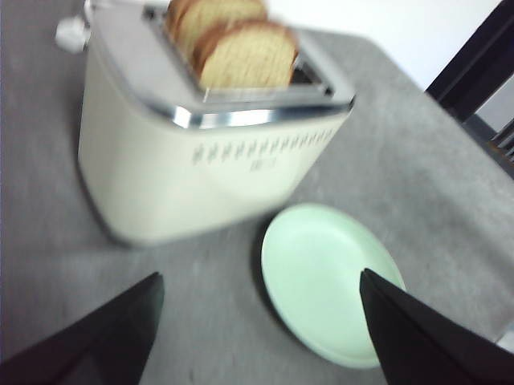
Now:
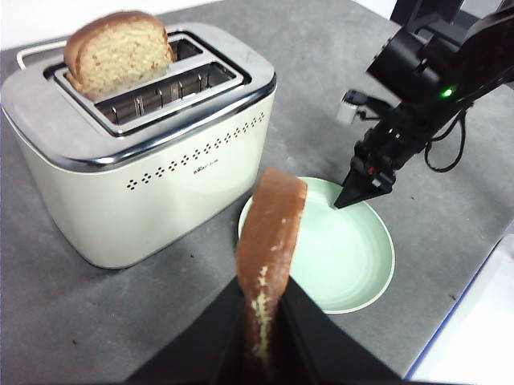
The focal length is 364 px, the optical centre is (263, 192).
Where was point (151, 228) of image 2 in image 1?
[185, 209]
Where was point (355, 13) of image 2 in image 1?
[400, 80]
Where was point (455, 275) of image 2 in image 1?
hidden
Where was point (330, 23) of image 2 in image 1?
[377, 81]
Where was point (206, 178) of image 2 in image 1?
[257, 177]
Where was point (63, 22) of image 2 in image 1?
out of view
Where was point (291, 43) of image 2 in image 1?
hidden
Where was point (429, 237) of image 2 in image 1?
[438, 310]
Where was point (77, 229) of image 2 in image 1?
[113, 184]
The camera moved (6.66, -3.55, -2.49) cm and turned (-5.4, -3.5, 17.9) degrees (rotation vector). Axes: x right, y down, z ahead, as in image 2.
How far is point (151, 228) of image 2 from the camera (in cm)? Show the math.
In image 1: (185, 209)
Lens distortion: small
Corrected for the turn = (185, 209) rotated by (5.4, 3.5, -17.9) degrees = (211, 195)
Disparity in x = 211 - 151 = 60 px
Pixels from centre = 211 - 263 = -52 px
Depth = (focal length * move right - pixels from centre * move ahead) / disparity = (364 * 6.66 - (-52) * (-2.49)) / 60 = (2424.24 - 129.48) / 60 = 2294.76 / 60 = 38.2 cm
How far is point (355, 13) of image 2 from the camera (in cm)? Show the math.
In image 1: (400, 80)
Lens distortion: small
Corrected for the turn = (400, 80) rotated by (5.4, 3.5, -17.9) degrees = (382, -5)
Disparity in x = 382 - 355 = 27 px
Pixels from centre = 382 - 263 = 119 px
Depth = (focal length * move right - pixels from centre * move ahead) / disparity = (364 * 6.66 - 119 * (-2.49)) / 27 = (2424.24 - (-296.31)) / 27 = 2720.55 / 27 = 100.8 cm
